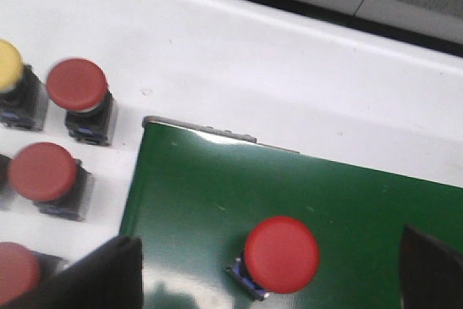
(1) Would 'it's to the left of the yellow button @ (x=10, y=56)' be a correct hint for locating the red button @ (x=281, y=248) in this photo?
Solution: no
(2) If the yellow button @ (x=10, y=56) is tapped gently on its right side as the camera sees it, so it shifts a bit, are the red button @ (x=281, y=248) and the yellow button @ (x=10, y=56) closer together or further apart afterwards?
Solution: further apart
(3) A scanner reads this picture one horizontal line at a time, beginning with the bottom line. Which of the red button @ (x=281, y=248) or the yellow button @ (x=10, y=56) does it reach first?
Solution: the red button
